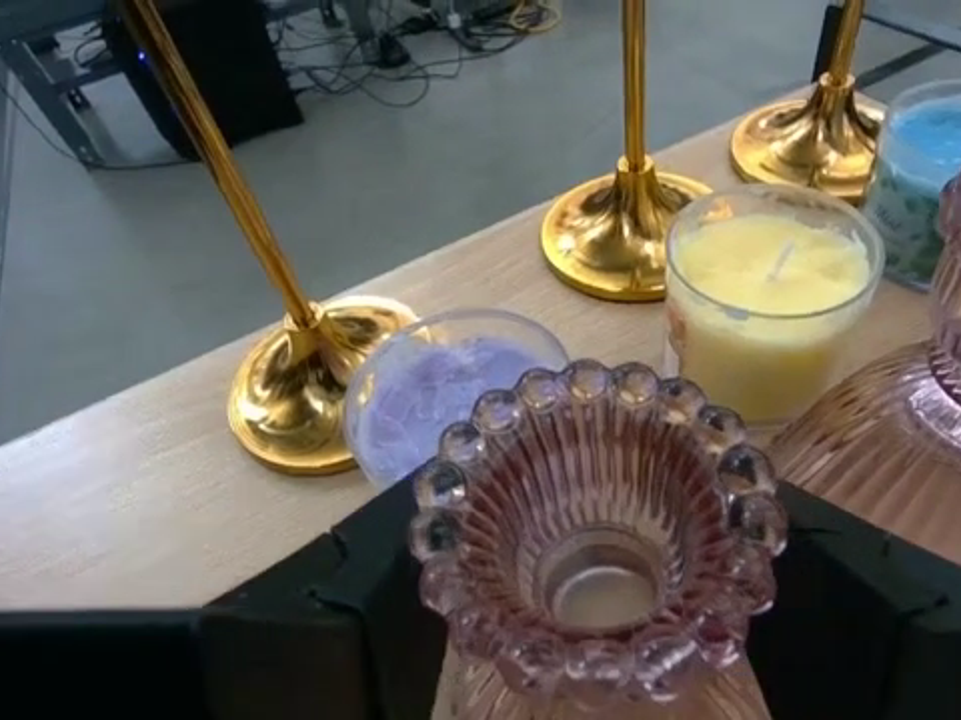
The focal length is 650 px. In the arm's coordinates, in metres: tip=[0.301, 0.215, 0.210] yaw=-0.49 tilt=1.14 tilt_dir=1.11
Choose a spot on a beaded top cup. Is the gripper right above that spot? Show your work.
Beaded top cup: at (599, 527)
Going straight down, the gripper lands at: (590, 619)
Offset right in the picture ≈ 0.000 m
Offset up in the picture ≈ -0.019 m (as if seen from straight overhead; perspective puts the point's pixel above the landing spot)
Picture right, in the arm's axes = (cos(yaw), sin(yaw)) = (cos(-0.49), sin(-0.49)) = (0.882, -0.471)
Picture up, in the arm's axes = (-sin(yaw), cos(yaw)) = (0.471, 0.882)
Move = offset right · picture right + offset up · picture up = 0.000 · (0.882, -0.471) + (-0.019) · (0.471, 0.882) = (-0.009, -0.017) m
Target = tip + move = (0.301, 0.215) + (-0.009, -0.017) = (0.292, 0.198) m
Distance to move = √((-0.009)² + (-0.017)²) = 0.019 m
Lined up (within 0.02 m)? 0.019 < 0.02, so yes
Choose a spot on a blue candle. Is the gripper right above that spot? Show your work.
Blue candle: at (955, 119)
Going straight down, the gripper lands at: (590, 619)
Offset right in the picture ≈ 0.120 m
Offset up in the picture ≈ 0.126 m
Picture right, in the arm's axes = (cos(yaw), sin(yaw)) = (cos(-0.49), sin(-0.49)) = (0.882, -0.471)
Picture up, in the arm's axes = (-sin(yaw), cos(yaw)) = (0.471, 0.882)
Move = offset right · picture right + offset up · picture up = 0.120 · (0.882, -0.471) + 0.126 · (0.471, 0.882) = (0.165, 0.055) m
Target = tip + move = (0.301, 0.215) + (0.165, 0.055) = (0.466, 0.270) m
Distance to move = √(0.165² + 0.055²) = 0.174 m
Lined up (within 0.02 m)? 0.174 ≥ 0.02, so no
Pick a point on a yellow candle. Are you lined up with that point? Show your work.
Yellow candle: at (769, 283)
Going straight down, the gripper lands at: (590, 619)
Offset right in the picture ≈ 0.049 m
Offset up in the picture ≈ 0.065 m
Picture right, in the arm's axes = (cos(yaw), sin(yaw)) = (cos(-0.49), sin(-0.49)) = (0.882, -0.471)
Picture up, in the arm's axes = (-sin(yaw), cos(yaw)) = (0.471, 0.882)
Move = offset right · picture right + offset up · picture up = 0.049 · (0.882, -0.471) + 0.065 · (0.471, 0.882) = (0.074, 0.034) m
Target = tip + move = (0.301, 0.215) + (0.074, 0.034) = (0.375, 0.249) m
Distance to move = √(0.074² + 0.034²) = 0.081 m
Lined up (within 0.02 m)? 0.081 ≥ 0.02, so no
